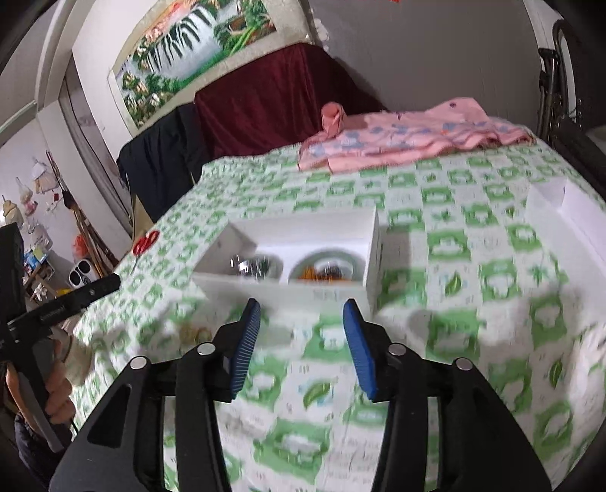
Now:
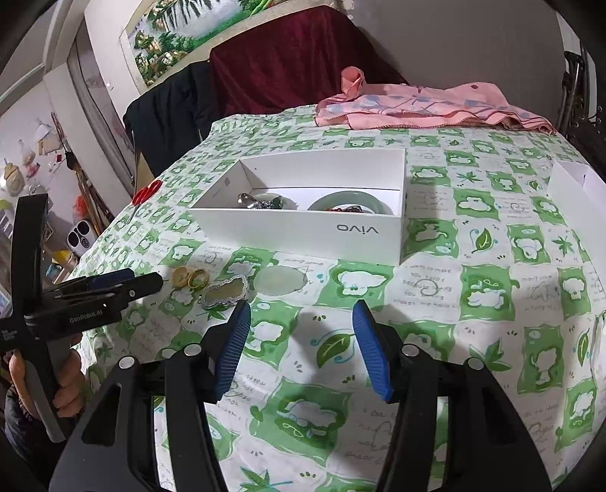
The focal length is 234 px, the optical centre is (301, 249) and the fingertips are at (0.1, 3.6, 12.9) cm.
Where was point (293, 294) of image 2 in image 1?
[283, 348]
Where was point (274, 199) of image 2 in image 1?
[262, 262]
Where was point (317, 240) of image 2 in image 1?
[300, 303]
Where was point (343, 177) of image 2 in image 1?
[324, 233]
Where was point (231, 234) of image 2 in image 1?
[227, 297]
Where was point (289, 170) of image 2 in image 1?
[274, 230]
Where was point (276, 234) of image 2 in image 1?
[265, 299]
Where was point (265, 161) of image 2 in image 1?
[253, 224]
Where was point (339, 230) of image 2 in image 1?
[318, 295]
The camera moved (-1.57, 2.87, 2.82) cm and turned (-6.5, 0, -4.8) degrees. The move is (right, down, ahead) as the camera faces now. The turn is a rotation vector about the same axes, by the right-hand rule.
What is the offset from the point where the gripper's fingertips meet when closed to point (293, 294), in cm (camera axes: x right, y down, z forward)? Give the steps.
Match in image 1: (283, 348)
Lens distortion: too large to triangulate
Estimated depth ≈ 15.9 cm
Right of the camera = (x - centre x) × depth / focal length = (293 - 301) × 15.9 / 234 = -0.5 cm
Down from the camera = (y - centre y) × depth / focal length = (294 - 249) × 15.9 / 234 = 3.1 cm
From the fingertips = (right, down, depth) - fingertips = (-0.5, 3.1, 15.9) - (0.1, 3.6, 12.9) = (-0.6, -0.5, 3.0) cm
Is that point where the fingertips would close? no
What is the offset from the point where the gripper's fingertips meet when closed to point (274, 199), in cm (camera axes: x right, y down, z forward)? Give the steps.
Match in image 1: (262, 262)
Lens distortion: small
Without the rotation = (262, 262) rotated by (6.5, 0, 4.8) degrees = (262, 232)
Disparity in y = 232 - 199 = 33 px
Pixels from centre = 232 - 249 = -17 px
Depth = (focal length × move down - pixels from centre × move ahead) / disparity = (234 × 2.87 - (-17) × 2.82) / 33 = (671.58 - (-47.94)) / 33 = 719.52 / 33 = 21.8 cm
Right of the camera ≈ -2.6 cm
Down from the camera ≈ -4.8 cm
From the fingertips = (right, down, depth) - fingertips = (-2.6, -4.8, 21.8) - (0.1, 3.6, 12.9) = (-2.7, -8.4, 8.9) cm
Is that point where the fingertips would close? no
